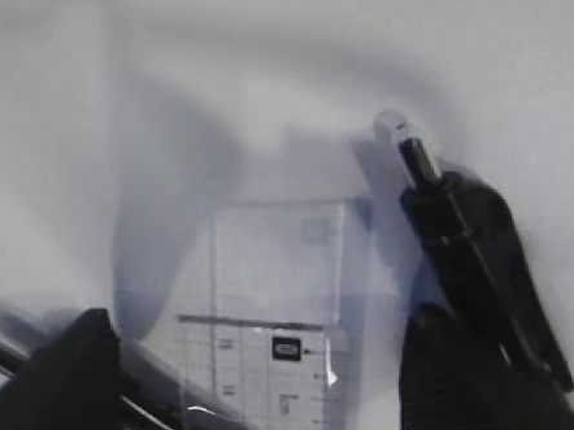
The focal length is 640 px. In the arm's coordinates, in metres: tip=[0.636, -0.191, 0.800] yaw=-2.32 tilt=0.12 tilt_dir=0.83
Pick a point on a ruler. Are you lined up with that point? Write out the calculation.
Ruler: pixel (278, 334)
Where the gripper would land: (255, 324)
Error right in the picture ~ 0.004 m
Error up in the picture ~ 0.007 m
Picture right, in the arm's axes = (cos(yaw), sin(yaw)) = (cos(-2.32), sin(-2.32)) = (-0.681, -0.732)
Picture up, in the arm's axes = (-sin(yaw), cos(yaw)) = (0.732, -0.681)
Move = error right * picture right + error up * picture up = 0.004 * (-0.681, -0.732) + 0.007 * (0.732, -0.681) = (0.002, -0.008) m
Goal = tip + move = (0.636, -0.191) + (0.002, -0.008) = (0.638, -0.199) m
Distance to move = sqrt(0.002**2 + (-0.008)**2) = 0.008 m
Lined up (within 0.02 m)? 0.008 < 0.02, so yes
